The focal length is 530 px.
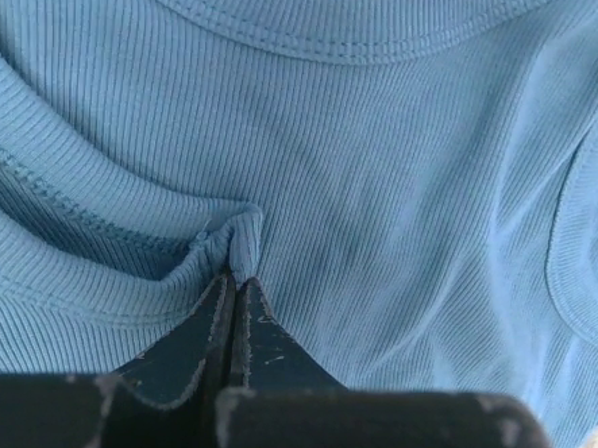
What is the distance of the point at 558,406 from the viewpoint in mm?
242

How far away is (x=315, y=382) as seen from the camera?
0.08 meters

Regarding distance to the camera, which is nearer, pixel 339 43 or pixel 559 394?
pixel 339 43

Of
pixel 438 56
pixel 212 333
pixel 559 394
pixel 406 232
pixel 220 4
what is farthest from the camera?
pixel 559 394

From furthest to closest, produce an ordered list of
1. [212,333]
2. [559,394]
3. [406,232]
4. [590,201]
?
[559,394], [590,201], [406,232], [212,333]

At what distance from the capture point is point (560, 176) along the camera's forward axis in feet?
0.60

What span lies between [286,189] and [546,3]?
0.09 metres

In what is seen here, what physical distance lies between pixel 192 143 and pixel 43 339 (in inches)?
2.58

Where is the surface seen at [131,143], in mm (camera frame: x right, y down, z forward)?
(-42, -20, 129)

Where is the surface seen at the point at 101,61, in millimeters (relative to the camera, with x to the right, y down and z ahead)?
(-46, -38, 120)

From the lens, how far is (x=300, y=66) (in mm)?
136

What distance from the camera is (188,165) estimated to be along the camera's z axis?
0.448 feet

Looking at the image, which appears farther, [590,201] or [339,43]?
[590,201]

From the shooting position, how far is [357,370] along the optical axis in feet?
0.61

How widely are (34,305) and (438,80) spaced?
0.12 m

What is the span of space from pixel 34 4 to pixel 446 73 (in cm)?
10.7

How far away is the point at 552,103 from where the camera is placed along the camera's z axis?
168 millimetres

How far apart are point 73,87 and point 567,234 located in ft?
0.56

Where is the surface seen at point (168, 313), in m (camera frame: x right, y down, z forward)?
(-0.036, 0.025, 0.144)

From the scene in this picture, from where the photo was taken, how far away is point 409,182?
16.2cm

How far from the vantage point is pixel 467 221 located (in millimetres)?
171

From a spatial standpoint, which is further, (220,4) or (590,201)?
(590,201)

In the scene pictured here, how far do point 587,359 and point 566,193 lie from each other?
9.0 centimetres
